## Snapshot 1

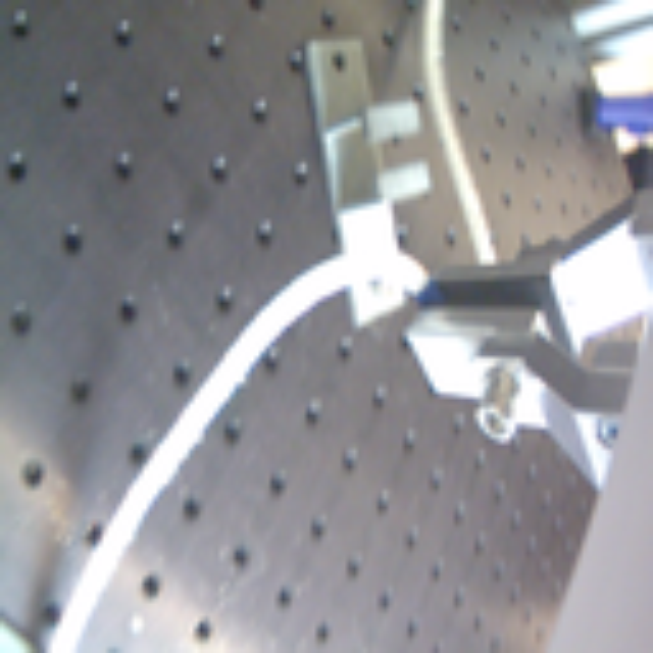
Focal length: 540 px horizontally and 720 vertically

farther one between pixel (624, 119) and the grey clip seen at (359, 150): Pixel (624, 119)
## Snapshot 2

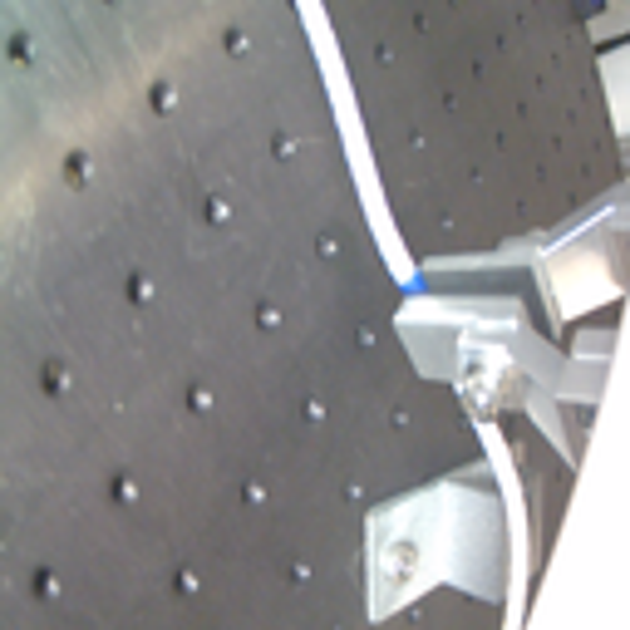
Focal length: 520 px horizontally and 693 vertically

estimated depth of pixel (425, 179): 173 mm
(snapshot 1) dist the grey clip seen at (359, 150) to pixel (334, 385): 71 mm
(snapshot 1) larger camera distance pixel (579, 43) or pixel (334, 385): Pixel (579, 43)
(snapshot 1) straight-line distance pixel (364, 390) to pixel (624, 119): 266 mm
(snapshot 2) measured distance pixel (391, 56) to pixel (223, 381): 98 mm
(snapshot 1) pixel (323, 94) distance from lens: 209 mm
